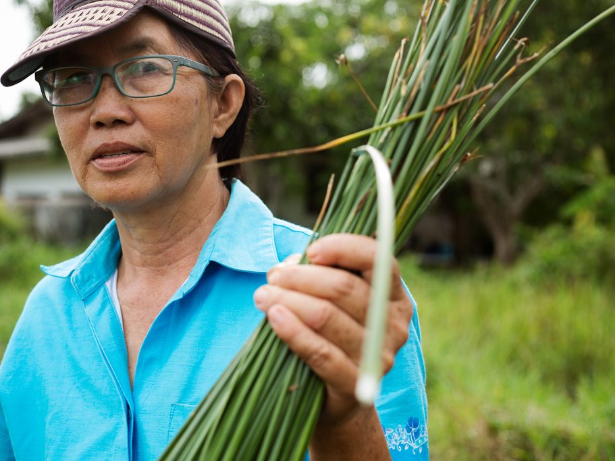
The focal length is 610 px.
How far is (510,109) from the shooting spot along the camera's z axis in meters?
11.7

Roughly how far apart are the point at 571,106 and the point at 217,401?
11.2 m

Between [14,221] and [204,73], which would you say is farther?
[14,221]

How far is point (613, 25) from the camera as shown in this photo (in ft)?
26.3

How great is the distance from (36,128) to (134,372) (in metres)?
18.8

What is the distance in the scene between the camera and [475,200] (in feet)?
47.6

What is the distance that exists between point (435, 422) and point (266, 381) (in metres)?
3.44

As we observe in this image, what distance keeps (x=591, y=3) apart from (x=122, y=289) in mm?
8545

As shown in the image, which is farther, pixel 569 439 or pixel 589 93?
pixel 589 93

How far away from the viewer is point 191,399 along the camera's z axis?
1280 millimetres

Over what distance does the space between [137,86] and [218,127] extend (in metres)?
0.27

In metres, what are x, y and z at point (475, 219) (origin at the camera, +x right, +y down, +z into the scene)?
(5.14, -0.35, 18.72)

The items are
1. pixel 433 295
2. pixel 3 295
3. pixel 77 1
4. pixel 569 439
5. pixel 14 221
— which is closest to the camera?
pixel 77 1

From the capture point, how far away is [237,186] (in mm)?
1602

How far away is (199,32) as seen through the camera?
4.51 ft

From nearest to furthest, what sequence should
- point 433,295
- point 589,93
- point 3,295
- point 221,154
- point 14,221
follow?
point 221,154
point 3,295
point 433,295
point 589,93
point 14,221

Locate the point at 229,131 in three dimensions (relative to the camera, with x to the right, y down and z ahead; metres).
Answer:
(-0.21, -0.27, 1.65)

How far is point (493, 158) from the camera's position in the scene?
13132 millimetres

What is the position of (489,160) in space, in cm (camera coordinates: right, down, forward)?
(396, -153, 1337)

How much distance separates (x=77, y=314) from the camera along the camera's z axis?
5.02 feet

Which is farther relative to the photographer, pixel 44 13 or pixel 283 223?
pixel 44 13

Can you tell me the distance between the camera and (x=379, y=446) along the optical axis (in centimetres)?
105

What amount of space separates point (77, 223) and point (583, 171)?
10608mm
